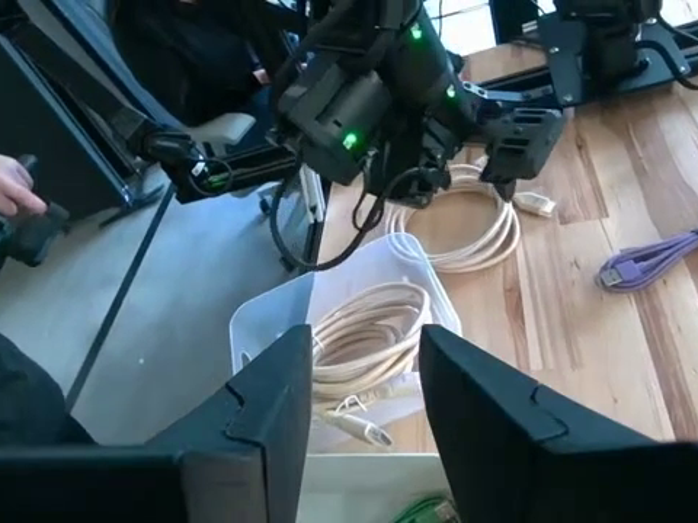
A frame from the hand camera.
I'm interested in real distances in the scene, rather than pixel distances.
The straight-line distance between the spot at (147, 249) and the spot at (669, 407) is 244.6 cm.
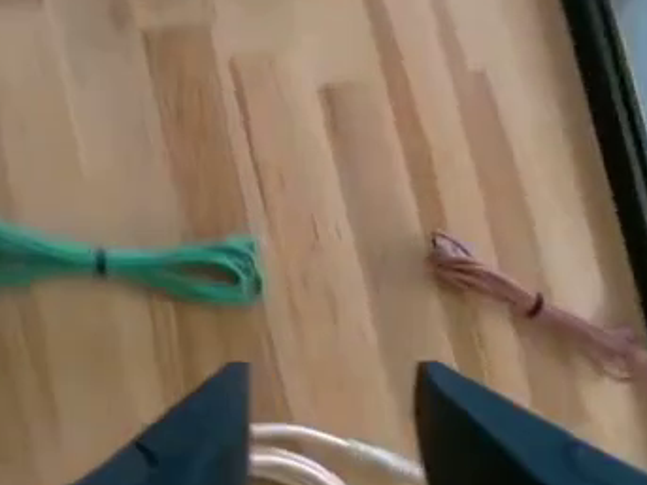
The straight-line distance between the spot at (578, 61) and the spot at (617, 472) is 40.5 cm.
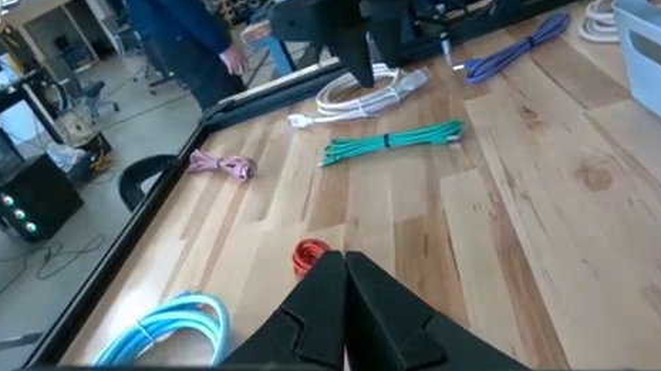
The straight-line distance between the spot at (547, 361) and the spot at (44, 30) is 568.8 cm.
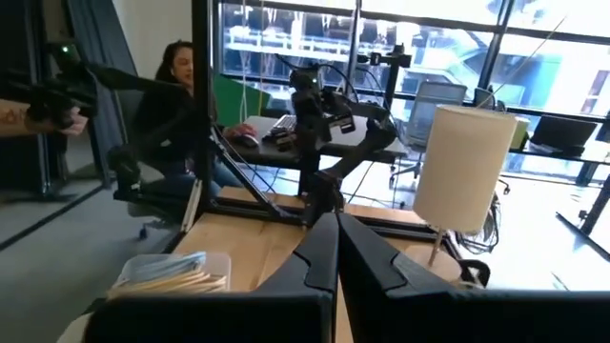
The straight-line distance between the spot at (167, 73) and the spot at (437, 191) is 130.3 cm.
